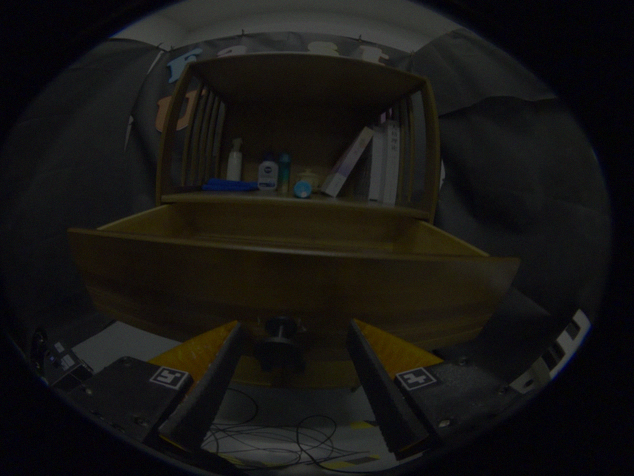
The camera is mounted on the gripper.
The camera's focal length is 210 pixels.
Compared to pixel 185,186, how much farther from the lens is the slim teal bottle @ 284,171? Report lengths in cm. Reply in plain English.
My estimate is 23.9 cm.
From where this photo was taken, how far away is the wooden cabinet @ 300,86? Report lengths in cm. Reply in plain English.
Somewhere near 46.8 cm.
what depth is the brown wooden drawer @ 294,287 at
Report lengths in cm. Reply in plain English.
It's about 13.4 cm away.
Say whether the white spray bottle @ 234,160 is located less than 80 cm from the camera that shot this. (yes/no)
Yes.
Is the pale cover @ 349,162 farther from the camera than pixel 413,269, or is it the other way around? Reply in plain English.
Probably the pale cover @ 349,162.
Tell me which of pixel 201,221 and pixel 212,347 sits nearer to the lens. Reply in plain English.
Pixel 212,347 is closer.
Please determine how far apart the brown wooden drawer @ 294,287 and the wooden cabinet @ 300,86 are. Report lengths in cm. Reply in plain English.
roughly 64.2 cm
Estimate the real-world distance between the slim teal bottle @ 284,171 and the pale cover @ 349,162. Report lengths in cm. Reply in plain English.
The distance is about 23.1 cm.
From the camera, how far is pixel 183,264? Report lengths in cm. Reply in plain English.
Looks like 12.2 cm.
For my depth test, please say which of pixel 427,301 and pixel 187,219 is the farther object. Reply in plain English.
It's pixel 187,219.
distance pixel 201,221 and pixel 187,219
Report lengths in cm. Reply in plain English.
Approximately 3.3 cm.
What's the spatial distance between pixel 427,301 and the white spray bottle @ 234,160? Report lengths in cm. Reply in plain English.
Best guess: 67.2 cm.
